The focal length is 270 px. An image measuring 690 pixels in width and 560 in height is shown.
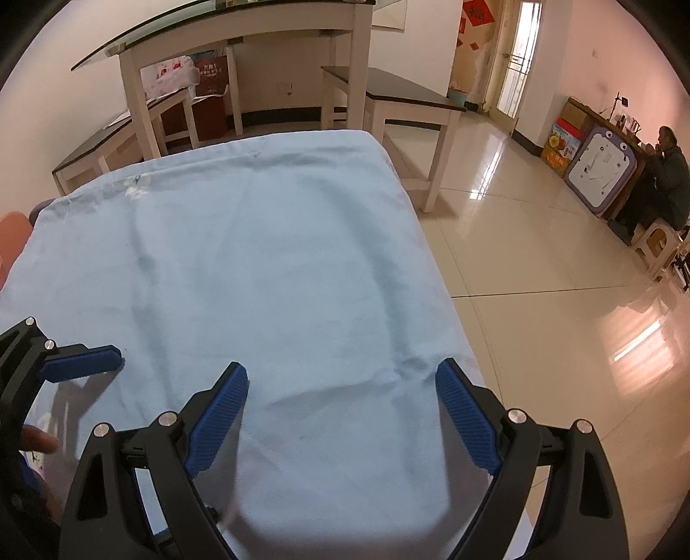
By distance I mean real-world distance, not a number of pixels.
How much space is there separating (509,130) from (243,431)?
3115 millimetres

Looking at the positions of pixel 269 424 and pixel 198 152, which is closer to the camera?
pixel 269 424

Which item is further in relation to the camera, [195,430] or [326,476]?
[326,476]

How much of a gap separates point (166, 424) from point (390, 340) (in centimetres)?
10.6

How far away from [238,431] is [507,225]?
125.2 cm

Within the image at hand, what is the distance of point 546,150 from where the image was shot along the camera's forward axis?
160.1 centimetres

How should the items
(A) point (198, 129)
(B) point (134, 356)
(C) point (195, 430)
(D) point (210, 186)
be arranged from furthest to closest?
(A) point (198, 129) > (D) point (210, 186) > (B) point (134, 356) > (C) point (195, 430)

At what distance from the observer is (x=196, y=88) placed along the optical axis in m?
1.06

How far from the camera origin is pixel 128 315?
133 millimetres

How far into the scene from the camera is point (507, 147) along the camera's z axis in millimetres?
1681

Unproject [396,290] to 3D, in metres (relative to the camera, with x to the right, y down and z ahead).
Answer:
(0.030, -0.001, 0.147)

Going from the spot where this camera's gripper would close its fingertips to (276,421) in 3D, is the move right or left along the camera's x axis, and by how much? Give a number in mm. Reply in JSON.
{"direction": "left", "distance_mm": 31}

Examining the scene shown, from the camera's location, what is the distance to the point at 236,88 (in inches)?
45.09

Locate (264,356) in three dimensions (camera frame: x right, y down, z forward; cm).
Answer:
(-3.9, 3.2, 12.5)

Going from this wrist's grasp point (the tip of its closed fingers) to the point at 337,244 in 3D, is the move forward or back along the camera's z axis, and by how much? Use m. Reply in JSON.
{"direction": "forward", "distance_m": 0.041}

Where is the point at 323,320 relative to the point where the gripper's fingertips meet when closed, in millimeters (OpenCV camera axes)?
(-12, -22, 9)

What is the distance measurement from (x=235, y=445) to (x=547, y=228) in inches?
59.13

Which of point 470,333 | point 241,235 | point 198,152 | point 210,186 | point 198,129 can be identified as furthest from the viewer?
point 198,129

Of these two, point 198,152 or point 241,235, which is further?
point 198,152

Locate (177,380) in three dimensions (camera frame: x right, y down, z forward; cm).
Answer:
(-8.6, 4.6, 11.3)

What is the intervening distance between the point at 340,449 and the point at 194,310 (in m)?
0.11

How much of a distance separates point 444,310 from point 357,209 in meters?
0.10

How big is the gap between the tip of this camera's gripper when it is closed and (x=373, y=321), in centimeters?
2.7

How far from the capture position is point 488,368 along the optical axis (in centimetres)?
62.9

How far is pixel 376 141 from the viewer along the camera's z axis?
249 mm

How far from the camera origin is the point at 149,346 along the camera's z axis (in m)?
0.12

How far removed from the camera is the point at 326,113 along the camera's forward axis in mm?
1298
